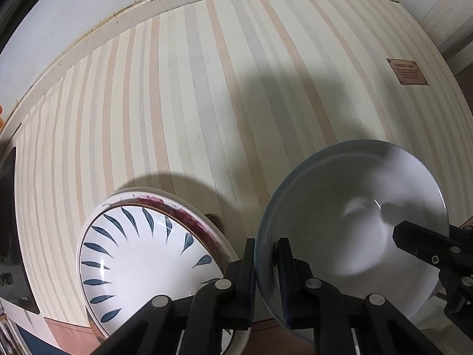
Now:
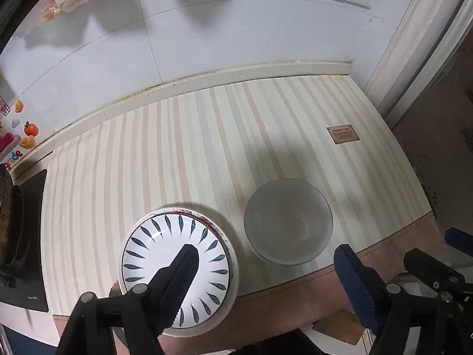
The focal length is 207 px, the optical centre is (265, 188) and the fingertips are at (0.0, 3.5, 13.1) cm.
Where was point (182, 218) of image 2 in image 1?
[149, 211]
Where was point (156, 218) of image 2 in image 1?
[111, 212]
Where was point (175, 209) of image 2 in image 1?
[138, 195]
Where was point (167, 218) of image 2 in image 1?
[127, 212]
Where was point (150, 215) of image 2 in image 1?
[102, 206]
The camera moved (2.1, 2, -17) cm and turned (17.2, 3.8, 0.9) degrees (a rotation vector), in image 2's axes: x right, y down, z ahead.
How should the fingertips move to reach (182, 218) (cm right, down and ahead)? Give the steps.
Same point in image 1: (149, 211)
Lens distortion: large, but it mostly cancels out here
Corrected for the turn = (149, 211) rotated by (-17.2, -3.8, -0.9) degrees = (120, 283)
Disparity in y = 283 - 218 = 65 px
Pixels from centre = 283 - 188 = 95 px
Depth = (focal length · move down - pixels from centre · move ahead) / disparity = (207 · 2 - 95 · (-17)) / 65 = (414 - (-1615)) / 65 = 2029 / 65 = 31.2 cm
Right of the camera ≈ -13.4 cm
Down from the camera ≈ 4.9 cm
Offset = (right, down, depth) - fingertips = (-13.4, 4.9, 31.2) - (0.0, 3.5, 13.1) = (-13.4, 1.4, 18.1) cm
Would the fingertips close on that exact spot? no
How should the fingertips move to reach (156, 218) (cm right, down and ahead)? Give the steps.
Same point in image 1: (111, 212)
Lens distortion: too large to triangulate
Depth ≈ 30.4 cm
Right of the camera ≈ -18.0 cm
Down from the camera ≈ 4.9 cm
Offset = (right, down, depth) - fingertips = (-18.0, 4.9, 30.4) - (0.0, 3.5, 13.1) = (-18.0, 1.4, 17.3) cm
Would the fingertips close on that exact spot? no
